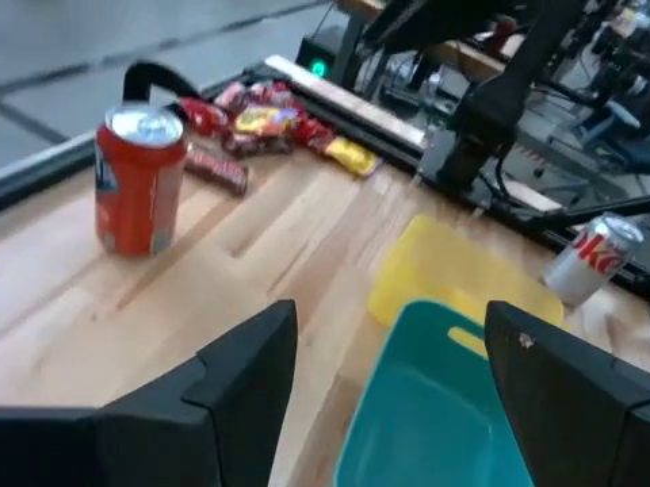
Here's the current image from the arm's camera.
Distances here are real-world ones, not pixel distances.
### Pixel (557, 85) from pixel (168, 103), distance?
Approx. 149 centimeters

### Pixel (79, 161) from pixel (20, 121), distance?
Approx. 172 centimeters

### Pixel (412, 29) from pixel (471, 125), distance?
Approx. 34 centimeters

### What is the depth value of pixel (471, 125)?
Approx. 61 centimeters

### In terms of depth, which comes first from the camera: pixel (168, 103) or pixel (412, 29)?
Pixel (412, 29)

